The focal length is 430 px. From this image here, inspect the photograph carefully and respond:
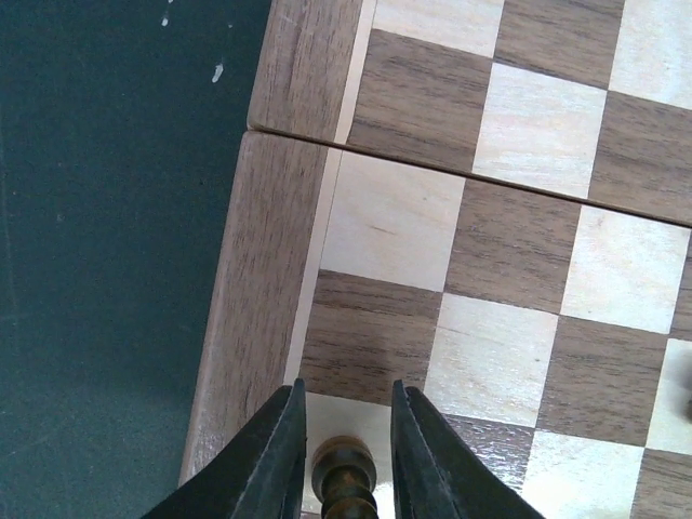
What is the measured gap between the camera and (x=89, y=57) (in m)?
0.119

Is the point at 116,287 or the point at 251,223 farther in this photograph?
the point at 116,287

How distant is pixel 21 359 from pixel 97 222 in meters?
0.044

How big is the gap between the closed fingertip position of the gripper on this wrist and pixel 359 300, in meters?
0.025

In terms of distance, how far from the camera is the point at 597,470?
0.108m

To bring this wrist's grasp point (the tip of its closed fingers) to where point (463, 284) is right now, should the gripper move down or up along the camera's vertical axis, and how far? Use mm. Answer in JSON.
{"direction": "up", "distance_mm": 28}

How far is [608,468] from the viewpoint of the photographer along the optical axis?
4.28 inches

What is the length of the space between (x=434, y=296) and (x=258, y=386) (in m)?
0.047

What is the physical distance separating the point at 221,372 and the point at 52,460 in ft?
0.213

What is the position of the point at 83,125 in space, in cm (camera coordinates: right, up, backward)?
(-7.5, 3.9, -11.9)

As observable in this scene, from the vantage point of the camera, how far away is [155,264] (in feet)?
0.398

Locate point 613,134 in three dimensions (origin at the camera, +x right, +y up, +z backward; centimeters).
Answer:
(6.7, 3.2, -10.6)

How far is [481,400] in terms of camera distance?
0.105 meters

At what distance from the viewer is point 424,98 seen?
10.2 cm

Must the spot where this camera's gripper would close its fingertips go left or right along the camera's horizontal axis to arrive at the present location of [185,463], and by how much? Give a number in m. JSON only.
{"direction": "left", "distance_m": 0.040}

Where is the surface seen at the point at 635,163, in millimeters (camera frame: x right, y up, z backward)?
(73, 25, -107)

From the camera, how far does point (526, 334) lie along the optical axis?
0.106 metres

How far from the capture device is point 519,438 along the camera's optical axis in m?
0.106

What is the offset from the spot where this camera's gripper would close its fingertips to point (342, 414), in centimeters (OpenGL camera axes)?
(-0.2, -0.4, -0.7)

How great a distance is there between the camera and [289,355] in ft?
0.333

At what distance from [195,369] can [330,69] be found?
0.089 m

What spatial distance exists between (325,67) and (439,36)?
0.029 metres

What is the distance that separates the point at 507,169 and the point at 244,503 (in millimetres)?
91
